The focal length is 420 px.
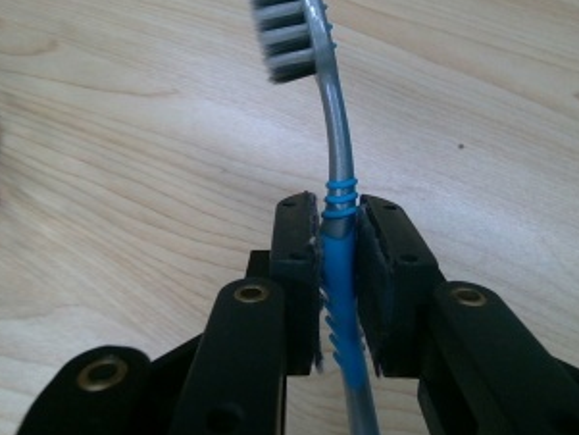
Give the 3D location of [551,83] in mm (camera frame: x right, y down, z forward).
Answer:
(107, -55, 167)

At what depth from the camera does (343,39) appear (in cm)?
18.0

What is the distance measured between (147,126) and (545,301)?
0.562ft

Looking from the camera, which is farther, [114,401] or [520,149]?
[520,149]

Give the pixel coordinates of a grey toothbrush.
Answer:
(331,149)

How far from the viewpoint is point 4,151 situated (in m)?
0.183

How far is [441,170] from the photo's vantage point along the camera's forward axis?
163mm

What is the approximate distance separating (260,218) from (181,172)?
39 millimetres

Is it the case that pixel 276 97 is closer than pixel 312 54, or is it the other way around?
pixel 312 54

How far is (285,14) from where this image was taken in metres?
0.091

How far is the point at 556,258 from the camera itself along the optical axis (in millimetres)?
152

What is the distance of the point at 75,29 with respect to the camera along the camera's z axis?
19.3 centimetres

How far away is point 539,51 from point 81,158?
0.198 metres

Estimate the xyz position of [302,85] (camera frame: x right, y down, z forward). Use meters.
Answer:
(0.006, -0.056, 0.176)

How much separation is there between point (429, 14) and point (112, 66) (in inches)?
5.57

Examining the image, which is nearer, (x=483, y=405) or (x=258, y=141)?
(x=483, y=405)

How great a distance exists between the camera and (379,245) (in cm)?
8.5

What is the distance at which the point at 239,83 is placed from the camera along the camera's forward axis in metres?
0.179
